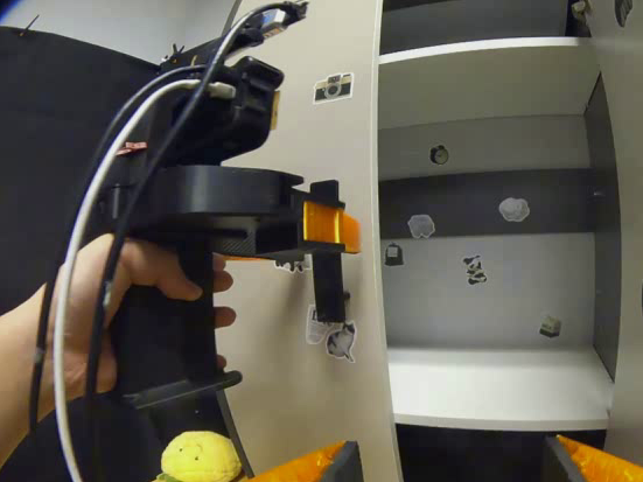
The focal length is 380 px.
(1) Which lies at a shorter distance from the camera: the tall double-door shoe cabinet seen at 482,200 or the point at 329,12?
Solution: point at 329,12
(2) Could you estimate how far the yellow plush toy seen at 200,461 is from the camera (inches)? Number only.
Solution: 21
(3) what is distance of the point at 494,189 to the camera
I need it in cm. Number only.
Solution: 54
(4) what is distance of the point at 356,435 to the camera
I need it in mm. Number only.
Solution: 355
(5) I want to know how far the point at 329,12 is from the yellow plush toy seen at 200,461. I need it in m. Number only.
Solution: 0.79
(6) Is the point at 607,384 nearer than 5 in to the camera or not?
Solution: nope
